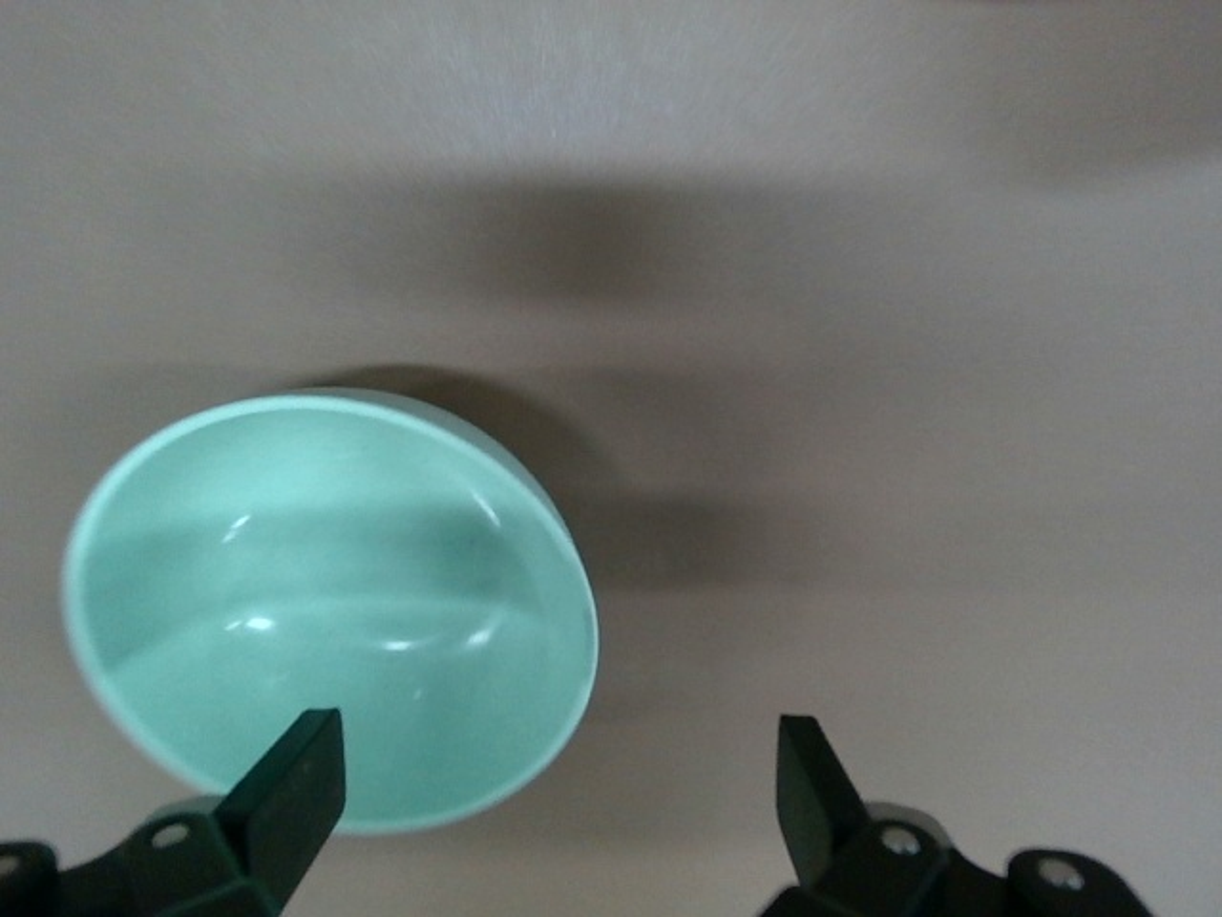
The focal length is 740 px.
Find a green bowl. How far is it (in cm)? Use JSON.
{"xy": [294, 553], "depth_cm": 22.7}
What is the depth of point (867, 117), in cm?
19.7
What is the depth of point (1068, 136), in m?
0.200
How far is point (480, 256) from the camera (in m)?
0.206
